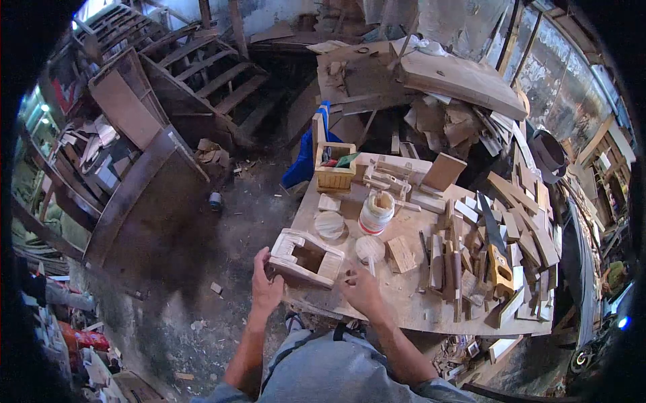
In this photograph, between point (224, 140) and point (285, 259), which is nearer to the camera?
point (285, 259)

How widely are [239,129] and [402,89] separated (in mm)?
1538

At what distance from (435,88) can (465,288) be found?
0.808 meters

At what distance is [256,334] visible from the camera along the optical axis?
0.362 m

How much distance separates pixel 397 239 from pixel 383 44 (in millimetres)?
1776

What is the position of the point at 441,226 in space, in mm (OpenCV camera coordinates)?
(373, 59, 603)

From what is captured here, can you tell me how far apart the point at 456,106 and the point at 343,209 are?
2.429 feet

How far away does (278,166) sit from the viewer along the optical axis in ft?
6.206

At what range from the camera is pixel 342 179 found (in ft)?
1.915

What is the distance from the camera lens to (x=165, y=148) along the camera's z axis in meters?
1.147

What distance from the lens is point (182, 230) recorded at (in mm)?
1358

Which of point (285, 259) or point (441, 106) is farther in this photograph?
point (441, 106)

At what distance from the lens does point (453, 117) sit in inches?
30.42

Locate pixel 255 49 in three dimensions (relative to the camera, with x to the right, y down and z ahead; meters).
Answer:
(-0.880, -1.922, 1.827)

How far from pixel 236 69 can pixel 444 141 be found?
2.324 meters

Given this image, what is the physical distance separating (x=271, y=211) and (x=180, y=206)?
2.545 feet

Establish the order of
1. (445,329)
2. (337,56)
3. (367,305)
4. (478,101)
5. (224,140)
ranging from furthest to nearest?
(224,140), (337,56), (478,101), (445,329), (367,305)

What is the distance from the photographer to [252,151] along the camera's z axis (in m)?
1.853

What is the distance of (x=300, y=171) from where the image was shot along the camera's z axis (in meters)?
0.812

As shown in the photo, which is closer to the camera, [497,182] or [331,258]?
[331,258]

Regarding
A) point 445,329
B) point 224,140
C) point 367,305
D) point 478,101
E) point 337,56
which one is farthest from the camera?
point 224,140

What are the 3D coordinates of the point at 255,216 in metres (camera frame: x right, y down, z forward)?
(-0.580, 0.071, 1.598)

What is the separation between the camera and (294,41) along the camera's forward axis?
1829 millimetres
